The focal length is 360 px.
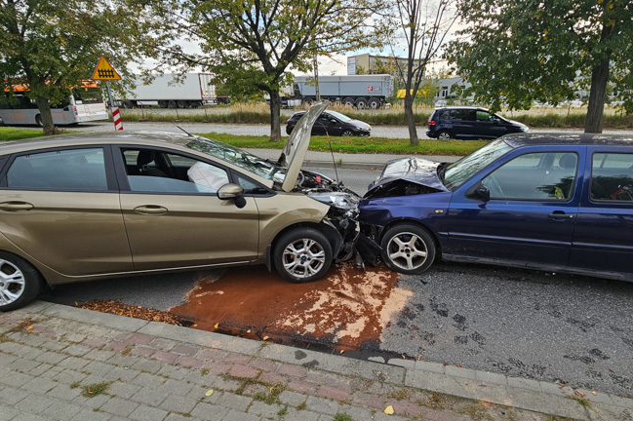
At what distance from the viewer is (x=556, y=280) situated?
3.66 metres

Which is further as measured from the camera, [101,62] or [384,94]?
[384,94]

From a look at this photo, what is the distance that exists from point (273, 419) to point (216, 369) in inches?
25.0

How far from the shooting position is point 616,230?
3055 millimetres

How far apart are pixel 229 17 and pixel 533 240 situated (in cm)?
1155

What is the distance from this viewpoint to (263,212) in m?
3.54

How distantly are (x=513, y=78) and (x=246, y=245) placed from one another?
9.78m

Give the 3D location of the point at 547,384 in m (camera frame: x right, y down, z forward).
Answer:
(1.62, 1.22, 2.37)

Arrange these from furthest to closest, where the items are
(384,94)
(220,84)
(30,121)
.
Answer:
(384,94), (30,121), (220,84)

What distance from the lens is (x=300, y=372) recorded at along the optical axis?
2.59 meters

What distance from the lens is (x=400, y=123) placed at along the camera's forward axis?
26124mm

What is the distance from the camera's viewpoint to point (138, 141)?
357 cm

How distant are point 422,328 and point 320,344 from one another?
2.97 ft

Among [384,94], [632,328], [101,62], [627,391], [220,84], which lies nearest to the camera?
[627,391]

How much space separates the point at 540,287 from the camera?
354cm

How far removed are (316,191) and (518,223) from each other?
2176 mm

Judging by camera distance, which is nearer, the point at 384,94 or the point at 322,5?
the point at 322,5

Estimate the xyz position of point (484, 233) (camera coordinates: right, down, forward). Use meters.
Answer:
(1.75, 0.24, 3.53)

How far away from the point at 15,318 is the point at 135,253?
108cm

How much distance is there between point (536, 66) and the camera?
931cm

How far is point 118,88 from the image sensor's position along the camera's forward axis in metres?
17.9

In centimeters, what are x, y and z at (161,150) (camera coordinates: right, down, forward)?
(-148, -59, 362)

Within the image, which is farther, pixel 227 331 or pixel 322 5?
pixel 322 5
